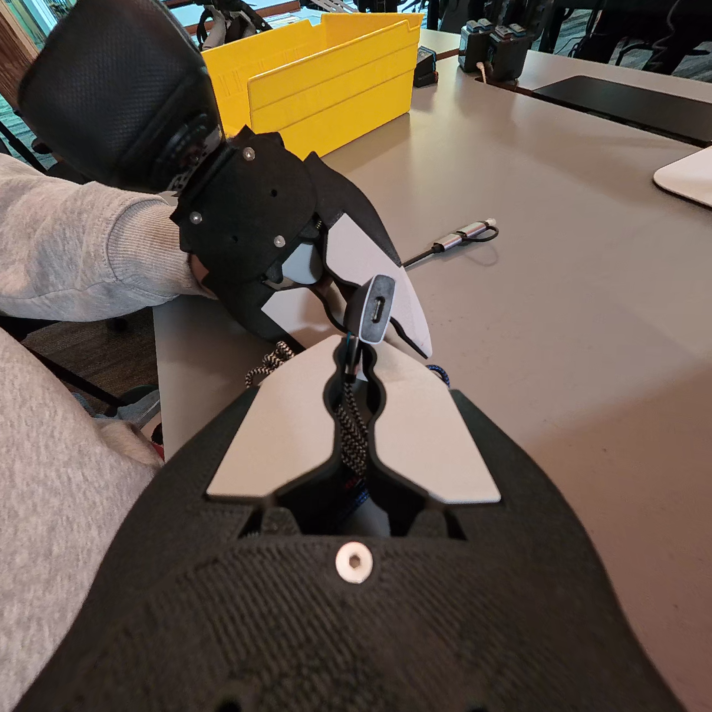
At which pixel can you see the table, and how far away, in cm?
(559, 308), 22.1 cm

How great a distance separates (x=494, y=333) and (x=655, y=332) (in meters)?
0.102

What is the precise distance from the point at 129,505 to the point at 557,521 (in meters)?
0.220

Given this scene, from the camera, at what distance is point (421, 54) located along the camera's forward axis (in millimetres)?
523

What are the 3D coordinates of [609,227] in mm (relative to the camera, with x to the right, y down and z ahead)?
(225, -115, 266)

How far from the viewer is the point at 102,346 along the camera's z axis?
1287 mm

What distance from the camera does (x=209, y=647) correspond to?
0.041m

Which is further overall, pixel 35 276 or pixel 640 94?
pixel 640 94

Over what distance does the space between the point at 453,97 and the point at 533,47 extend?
2421 millimetres

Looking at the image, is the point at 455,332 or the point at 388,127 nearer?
the point at 455,332

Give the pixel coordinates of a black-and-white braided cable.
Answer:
(350, 424)

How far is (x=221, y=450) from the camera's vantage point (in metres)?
0.075

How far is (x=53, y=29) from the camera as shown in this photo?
64 mm

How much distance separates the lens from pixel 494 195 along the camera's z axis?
0.316 m

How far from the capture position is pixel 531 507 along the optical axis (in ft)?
0.208

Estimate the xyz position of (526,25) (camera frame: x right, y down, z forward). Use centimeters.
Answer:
(27.3, -53.0, 47.8)

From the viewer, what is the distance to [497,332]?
0.215 metres

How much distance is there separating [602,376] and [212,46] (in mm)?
1275

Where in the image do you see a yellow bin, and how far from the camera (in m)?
(319, 77), 0.345 m

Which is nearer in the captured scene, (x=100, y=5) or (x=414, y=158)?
(x=100, y=5)
